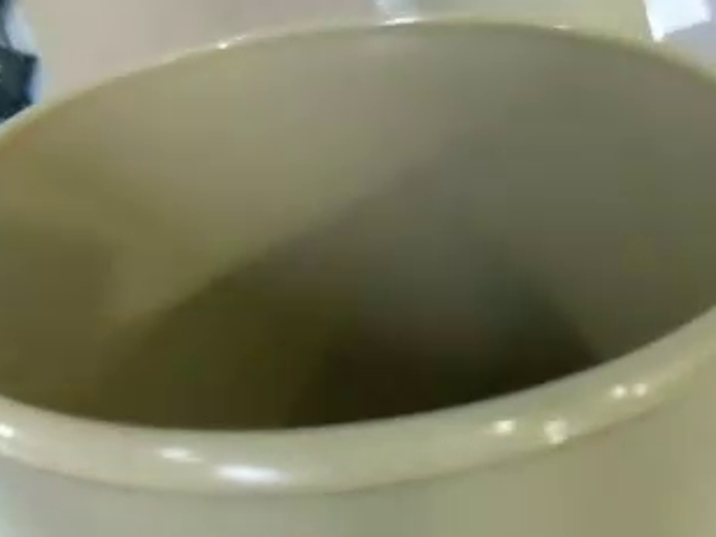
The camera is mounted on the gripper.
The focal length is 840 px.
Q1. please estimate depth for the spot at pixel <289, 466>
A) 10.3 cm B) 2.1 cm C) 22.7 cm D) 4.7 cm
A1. D

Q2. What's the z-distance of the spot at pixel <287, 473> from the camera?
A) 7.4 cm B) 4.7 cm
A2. B

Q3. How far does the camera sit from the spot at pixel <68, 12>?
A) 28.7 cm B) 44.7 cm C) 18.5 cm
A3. B

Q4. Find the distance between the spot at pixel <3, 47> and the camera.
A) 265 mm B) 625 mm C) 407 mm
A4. B

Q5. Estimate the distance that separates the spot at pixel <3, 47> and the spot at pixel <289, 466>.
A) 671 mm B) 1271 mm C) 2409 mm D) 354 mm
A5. A

